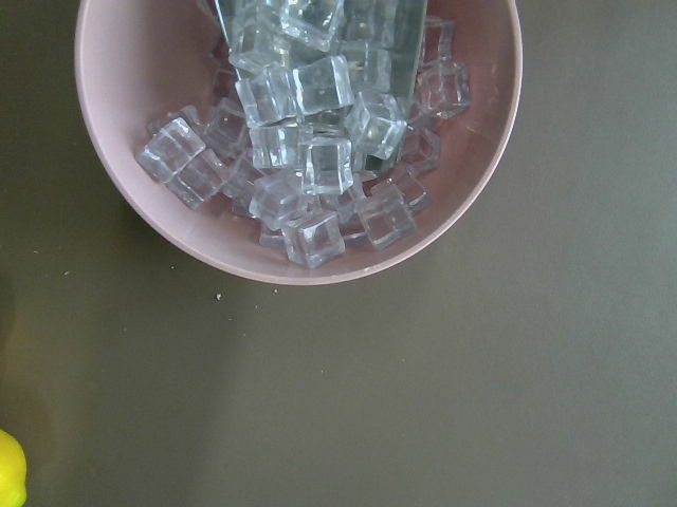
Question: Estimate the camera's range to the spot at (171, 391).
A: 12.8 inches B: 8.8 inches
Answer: A

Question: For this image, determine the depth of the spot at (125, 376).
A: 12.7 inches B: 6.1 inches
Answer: A

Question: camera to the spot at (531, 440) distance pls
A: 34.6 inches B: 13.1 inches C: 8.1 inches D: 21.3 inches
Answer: B

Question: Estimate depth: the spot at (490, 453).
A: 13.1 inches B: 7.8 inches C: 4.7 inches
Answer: A

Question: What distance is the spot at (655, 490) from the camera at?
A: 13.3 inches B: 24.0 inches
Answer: A

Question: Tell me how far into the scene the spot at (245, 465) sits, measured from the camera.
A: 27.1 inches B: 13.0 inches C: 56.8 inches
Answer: B

